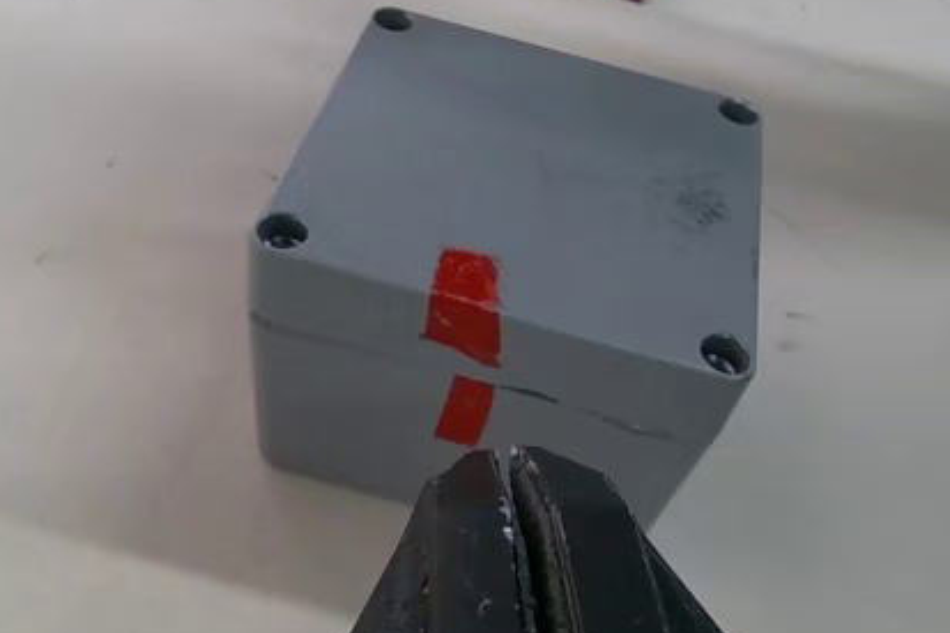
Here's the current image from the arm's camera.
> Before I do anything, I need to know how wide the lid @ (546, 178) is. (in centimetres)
Best guess: 7.4 cm.
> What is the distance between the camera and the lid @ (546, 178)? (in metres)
I'd say 0.147 m.
